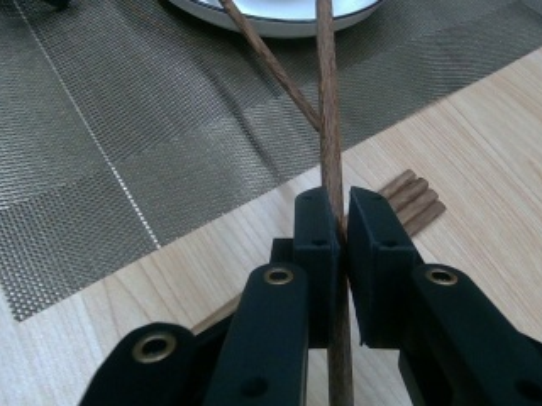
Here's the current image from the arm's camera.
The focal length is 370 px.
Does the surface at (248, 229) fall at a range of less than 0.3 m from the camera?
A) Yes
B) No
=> A)
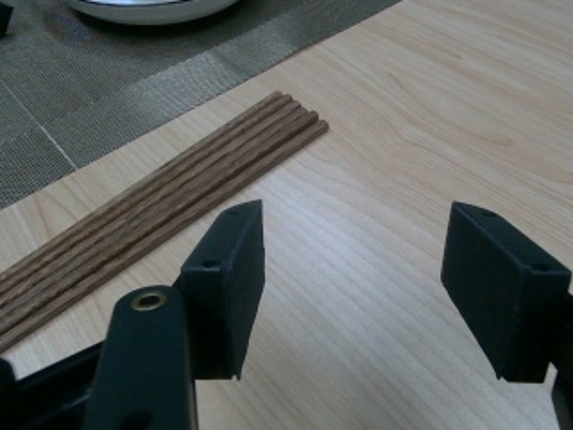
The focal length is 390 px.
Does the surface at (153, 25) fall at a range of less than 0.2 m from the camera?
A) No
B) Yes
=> A)
